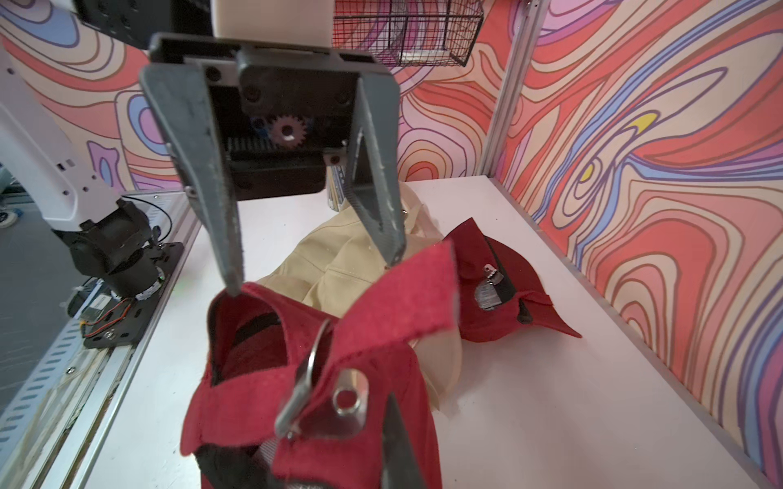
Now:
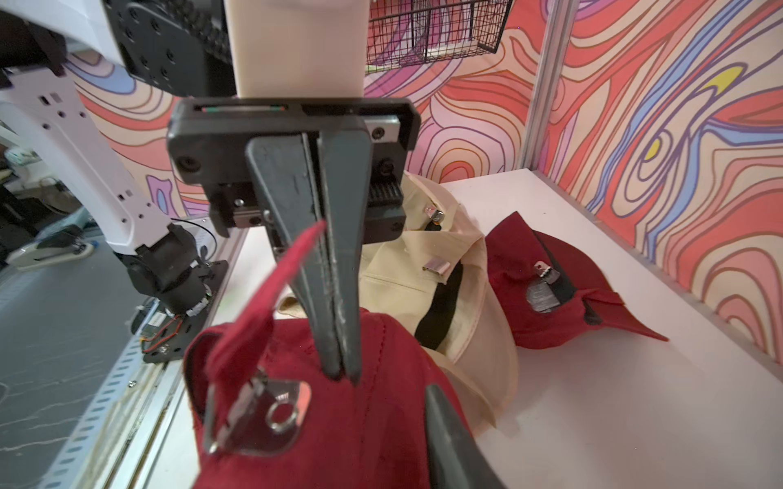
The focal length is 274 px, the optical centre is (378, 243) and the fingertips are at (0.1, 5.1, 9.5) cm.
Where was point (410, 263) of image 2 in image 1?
[374, 260]
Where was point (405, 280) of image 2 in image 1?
[367, 276]
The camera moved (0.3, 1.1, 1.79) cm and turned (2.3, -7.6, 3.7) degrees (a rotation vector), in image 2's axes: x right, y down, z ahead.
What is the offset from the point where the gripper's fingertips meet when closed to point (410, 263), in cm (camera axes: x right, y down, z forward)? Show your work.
Same point in image 1: (374, 260)
Lens distortion: small
Without the rotation = (374, 260) rotated by (-2.3, 7.6, -3.7) degrees = (412, 270)
Parallax in y = 270 − 263 = 7 px, too small to triangulate
Depth by eye ≈ 32.7 cm
Right of the camera ≈ 3.9 cm
Down from the camera ≈ 2.1 cm
Offset = (right, down, depth) − fingertips = (3.9, 2.1, 32.7) − (0.1, 5.1, 9.5) = (3.8, -3.0, 23.2) cm
Between the fingers? no
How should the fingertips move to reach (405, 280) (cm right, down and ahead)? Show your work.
Same point in image 1: (367, 276)
Lens distortion: small
Without the rotation = (367, 276) rotated by (-2.3, 7.6, -3.7) degrees = (406, 287)
Parallax in y = 287 − 280 = 7 px, too small to triangulate
Depth by eye ≈ 33.0 cm
Right of the camera ≈ 3.2 cm
Down from the camera ≈ 4.2 cm
Offset = (right, down, depth) − fingertips = (3.2, 4.2, 33.0) − (0.1, 5.1, 9.5) = (3.1, -0.9, 23.5) cm
Between the fingers? no
